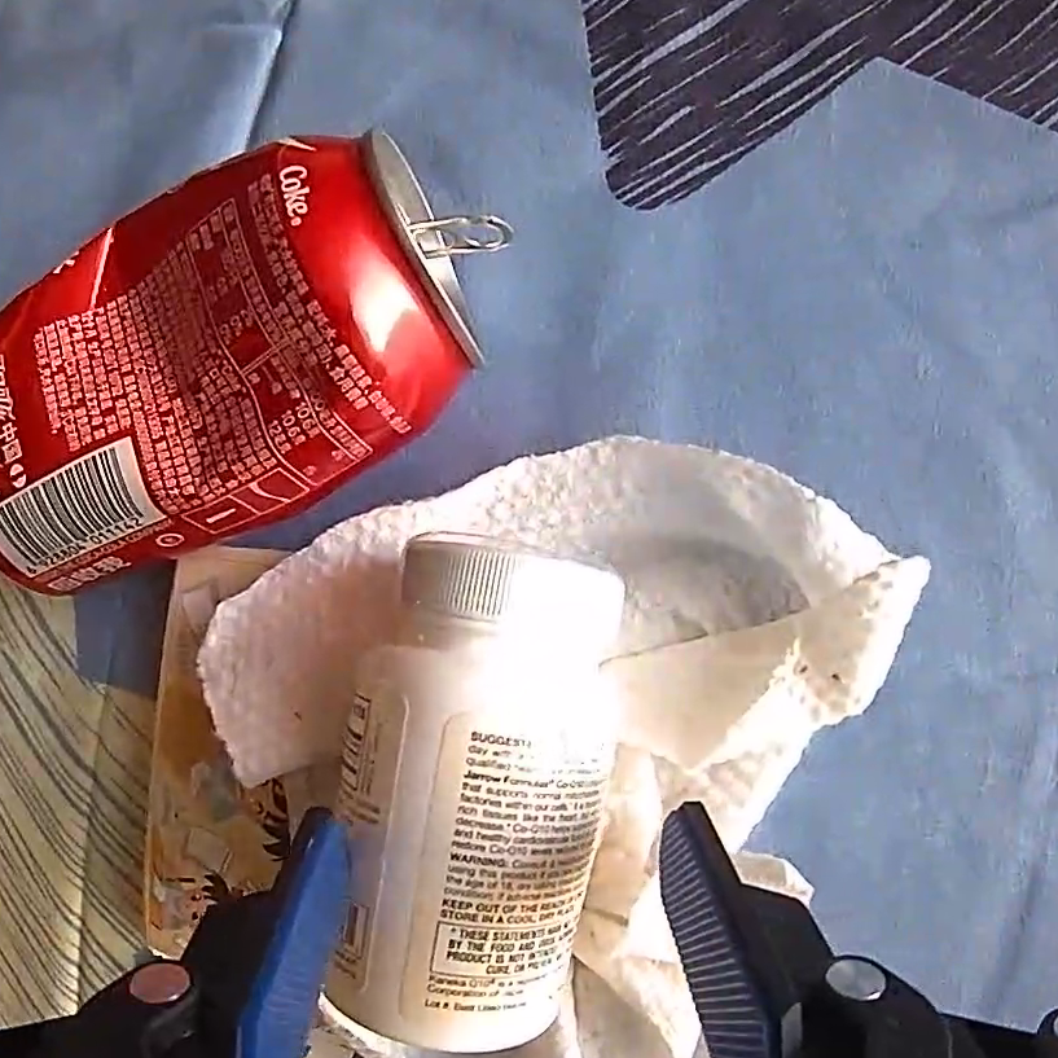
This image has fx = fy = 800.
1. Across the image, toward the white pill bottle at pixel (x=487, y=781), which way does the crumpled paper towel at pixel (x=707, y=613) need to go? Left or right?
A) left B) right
A)
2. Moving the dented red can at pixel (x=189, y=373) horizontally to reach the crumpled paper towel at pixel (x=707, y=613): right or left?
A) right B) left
A)
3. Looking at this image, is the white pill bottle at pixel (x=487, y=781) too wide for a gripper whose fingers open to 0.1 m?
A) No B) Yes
A)
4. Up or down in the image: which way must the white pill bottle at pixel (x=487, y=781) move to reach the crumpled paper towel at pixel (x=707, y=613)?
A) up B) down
A)
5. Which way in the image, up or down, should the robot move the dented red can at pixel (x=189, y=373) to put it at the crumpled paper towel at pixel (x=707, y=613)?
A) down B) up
A)
